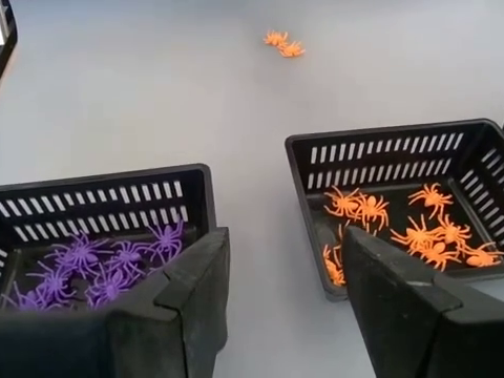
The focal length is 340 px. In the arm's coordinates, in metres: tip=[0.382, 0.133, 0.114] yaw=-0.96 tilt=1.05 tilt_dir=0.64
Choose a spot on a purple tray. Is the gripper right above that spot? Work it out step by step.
Purple tray: at (77, 252)
Going straight down, the gripper lands at: (280, 350)
Gap right in the picture ~ -0.136 m
Gap up in the picture ~ 0.059 m
Picture right, in the arm's axes = (cos(yaw), sin(yaw)) = (cos(-0.96), sin(-0.96)) = (0.574, -0.819)
Picture up, in the arm's axes = (-sin(yaw), cos(yaw)) = (0.819, 0.574)
Move = gap right * picture right + gap up * picture up = -0.136 * (0.574, -0.819) + 0.059 * (0.819, 0.574) = (-0.030, 0.145) m
Target = tip + move = (0.382, 0.133) + (-0.030, 0.145) = (0.352, 0.278) m
Distance to move = sqrt((-0.030)**2 + 0.145**2) = 0.148 m
Lined up (within 0.02 m)? 0.148 >= 0.02, so no
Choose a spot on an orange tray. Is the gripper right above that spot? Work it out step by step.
Orange tray: at (413, 219)
Going straight down, the gripper lands at: (280, 350)
Gap right in the picture ~ 0.102 m
Gap up in the picture ~ 0.090 m
Picture right, in the arm's axes = (cos(yaw), sin(yaw)) = (cos(-0.96), sin(-0.96)) = (0.574, -0.819)
Picture up, in the arm's axes = (-sin(yaw), cos(yaw)) = (0.819, 0.574)
Move = gap right * picture right + gap up * picture up = 0.102 * (0.574, -0.819) + 0.090 * (0.819, 0.574) = (0.132, -0.032) m
Target = tip + move = (0.382, 0.133) + (0.132, -0.032) = (0.514, 0.101) m
Distance to move = sqrt(0.132**2 + (-0.032)**2) = 0.136 m
Lined up (within 0.02 m)? 0.136 >= 0.02, so no
